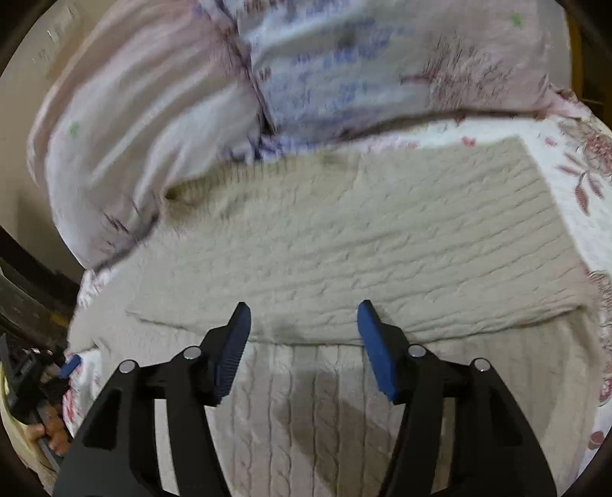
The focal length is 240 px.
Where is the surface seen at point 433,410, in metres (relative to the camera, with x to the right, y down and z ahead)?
(0.037, 0.046, 0.048)

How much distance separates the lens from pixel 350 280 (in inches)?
5.74

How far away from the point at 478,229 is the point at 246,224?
19.3 cm

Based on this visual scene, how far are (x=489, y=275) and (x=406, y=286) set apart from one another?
54 mm

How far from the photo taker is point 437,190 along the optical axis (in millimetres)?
152

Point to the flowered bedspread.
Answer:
(581, 161)

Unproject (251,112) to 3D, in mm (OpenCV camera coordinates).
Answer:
(-59, -150, 222)

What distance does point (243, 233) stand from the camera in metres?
0.211

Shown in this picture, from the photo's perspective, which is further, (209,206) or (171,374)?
(209,206)

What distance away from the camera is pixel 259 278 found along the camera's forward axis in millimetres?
176

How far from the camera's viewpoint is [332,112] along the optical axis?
204 mm

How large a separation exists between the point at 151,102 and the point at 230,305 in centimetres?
22.6

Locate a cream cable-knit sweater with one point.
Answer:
[363, 244]

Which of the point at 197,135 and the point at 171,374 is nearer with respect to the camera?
the point at 171,374

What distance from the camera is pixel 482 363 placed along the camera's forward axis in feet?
0.199

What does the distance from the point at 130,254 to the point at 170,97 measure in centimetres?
27.5

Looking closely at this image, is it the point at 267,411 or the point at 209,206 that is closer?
the point at 267,411

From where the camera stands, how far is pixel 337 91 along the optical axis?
188 mm

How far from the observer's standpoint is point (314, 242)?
17.3cm
